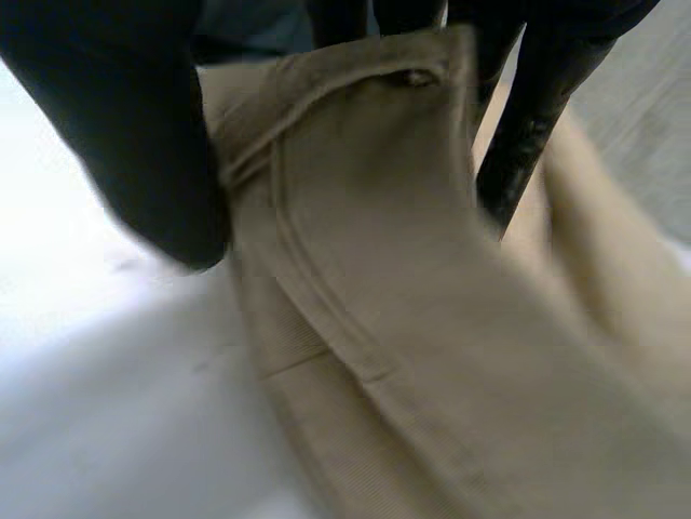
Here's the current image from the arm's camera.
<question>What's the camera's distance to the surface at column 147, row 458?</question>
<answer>approximately 0.193 m</answer>
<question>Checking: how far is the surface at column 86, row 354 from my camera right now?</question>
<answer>approximately 0.211 m</answer>
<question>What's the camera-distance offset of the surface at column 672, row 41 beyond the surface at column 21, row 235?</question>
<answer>approximately 0.323 m</answer>
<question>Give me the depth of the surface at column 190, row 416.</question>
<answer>approximately 0.207 m</answer>
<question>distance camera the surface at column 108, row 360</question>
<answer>approximately 0.212 m</answer>
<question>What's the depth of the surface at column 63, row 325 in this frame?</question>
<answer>approximately 0.215 m</answer>
